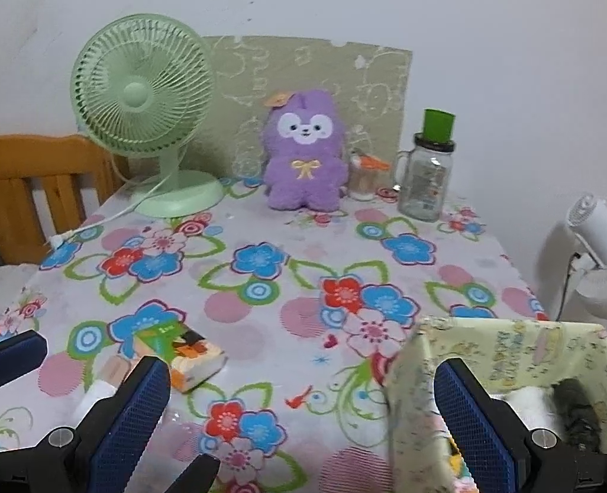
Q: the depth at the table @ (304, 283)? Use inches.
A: Depth: 17.5in.
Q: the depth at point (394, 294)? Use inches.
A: Depth: 17.1in.
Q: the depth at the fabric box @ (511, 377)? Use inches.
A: Depth: 10.7in.
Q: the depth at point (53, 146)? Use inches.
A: Depth: 25.2in.
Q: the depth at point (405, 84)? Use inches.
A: Depth: 24.7in.
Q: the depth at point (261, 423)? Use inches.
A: Depth: 10.9in.
